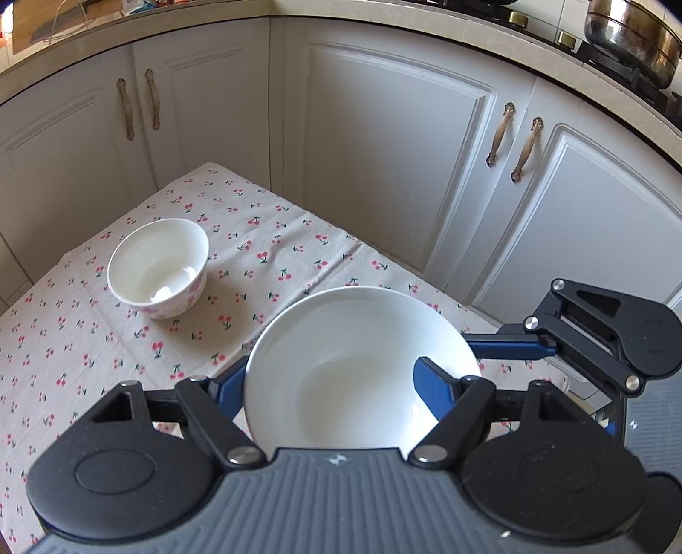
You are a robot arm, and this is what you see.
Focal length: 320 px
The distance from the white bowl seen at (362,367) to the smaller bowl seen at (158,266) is 26.6 cm.
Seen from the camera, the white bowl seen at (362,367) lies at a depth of 15.5 cm.
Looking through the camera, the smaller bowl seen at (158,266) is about 30.8 cm away.
